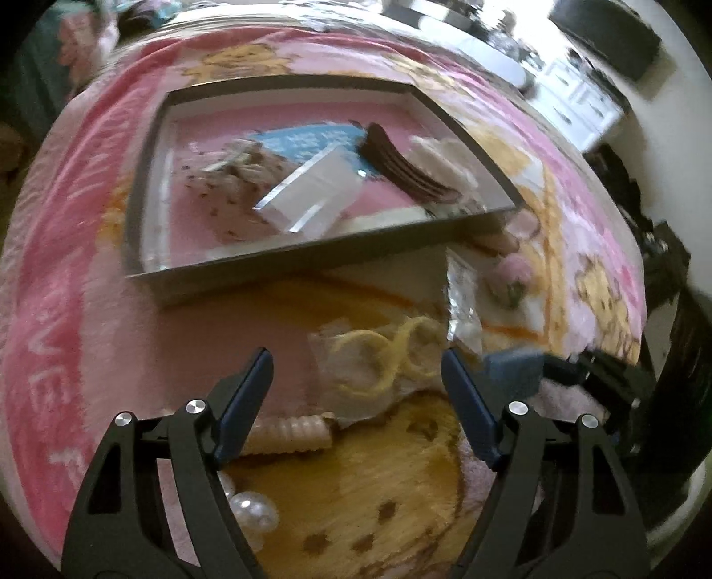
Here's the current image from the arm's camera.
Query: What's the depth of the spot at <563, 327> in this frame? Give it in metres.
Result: Maybe 0.200 metres.
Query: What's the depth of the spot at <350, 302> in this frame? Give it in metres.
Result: Maybe 0.162 metres.
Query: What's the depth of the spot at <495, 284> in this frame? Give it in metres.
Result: Maybe 0.185 metres.
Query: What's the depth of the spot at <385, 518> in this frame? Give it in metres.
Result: Maybe 0.103 metres.
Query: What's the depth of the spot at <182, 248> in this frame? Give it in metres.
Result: Maybe 0.151 metres.
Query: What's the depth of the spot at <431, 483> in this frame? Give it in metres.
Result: Maybe 0.117 metres.
